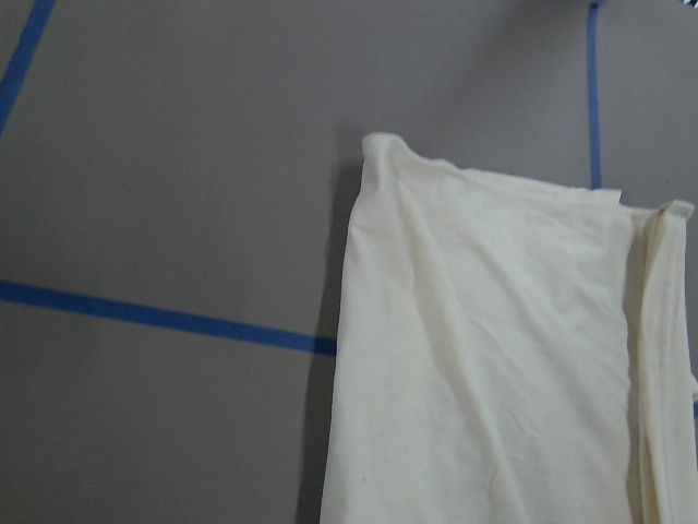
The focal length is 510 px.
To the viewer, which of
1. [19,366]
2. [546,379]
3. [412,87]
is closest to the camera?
[19,366]

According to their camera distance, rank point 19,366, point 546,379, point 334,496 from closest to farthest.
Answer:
1. point 19,366
2. point 334,496
3. point 546,379

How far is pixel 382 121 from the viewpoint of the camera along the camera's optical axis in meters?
0.348

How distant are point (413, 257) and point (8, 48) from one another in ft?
0.859

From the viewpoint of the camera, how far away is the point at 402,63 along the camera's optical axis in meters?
0.366

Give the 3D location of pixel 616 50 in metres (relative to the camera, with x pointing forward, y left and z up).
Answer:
(0.444, -0.235, 0.188)

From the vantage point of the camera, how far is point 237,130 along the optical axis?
1.022 ft

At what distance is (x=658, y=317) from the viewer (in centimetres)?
37.7

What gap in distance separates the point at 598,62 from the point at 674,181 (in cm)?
11.9

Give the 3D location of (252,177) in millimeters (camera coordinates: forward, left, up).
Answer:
(307, 59, 53)

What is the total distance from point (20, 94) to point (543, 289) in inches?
13.46

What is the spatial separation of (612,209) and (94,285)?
36.2 cm

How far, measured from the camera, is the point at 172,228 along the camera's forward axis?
283mm

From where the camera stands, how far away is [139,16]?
311mm

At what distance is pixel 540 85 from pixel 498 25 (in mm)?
59

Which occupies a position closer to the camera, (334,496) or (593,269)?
(334,496)

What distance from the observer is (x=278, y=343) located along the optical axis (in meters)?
0.285

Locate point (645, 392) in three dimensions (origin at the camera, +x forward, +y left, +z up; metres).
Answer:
(0.351, -0.205, -0.088)

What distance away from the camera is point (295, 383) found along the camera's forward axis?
0.926 feet

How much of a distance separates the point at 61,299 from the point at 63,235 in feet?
0.113

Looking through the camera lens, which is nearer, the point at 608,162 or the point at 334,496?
the point at 334,496

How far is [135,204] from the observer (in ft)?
0.921

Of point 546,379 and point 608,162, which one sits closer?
point 546,379
